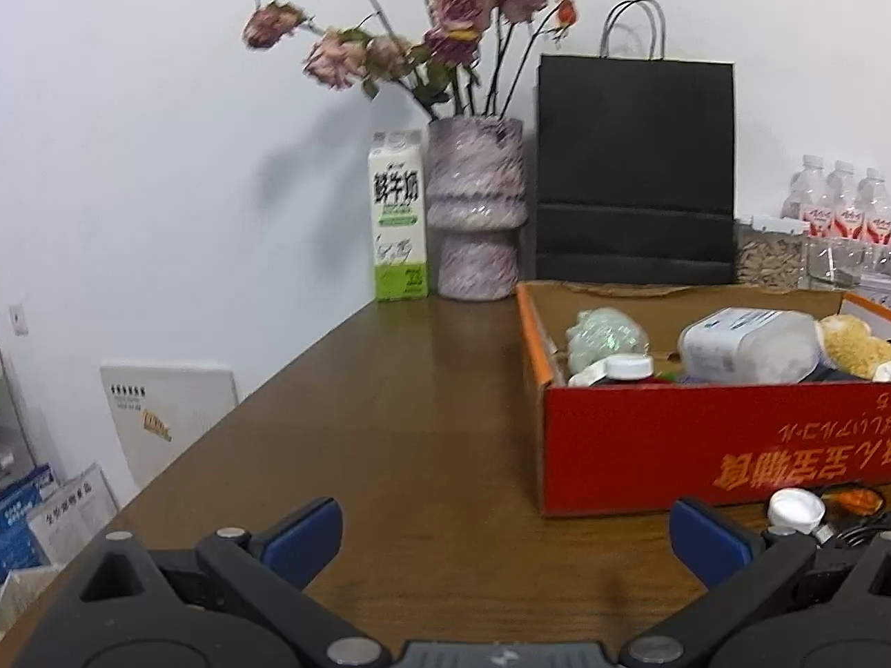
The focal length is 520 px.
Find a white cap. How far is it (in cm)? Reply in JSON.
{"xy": [627, 368], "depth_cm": 30.2}
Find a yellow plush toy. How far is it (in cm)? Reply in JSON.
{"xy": [854, 349], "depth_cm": 34.4}
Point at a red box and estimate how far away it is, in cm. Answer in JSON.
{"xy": [615, 448], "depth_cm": 23.1}
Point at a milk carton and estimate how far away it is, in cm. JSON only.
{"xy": [397, 193], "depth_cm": 65.4}
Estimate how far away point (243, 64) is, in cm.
68.8
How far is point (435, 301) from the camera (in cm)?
68.5
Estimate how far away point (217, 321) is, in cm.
86.5
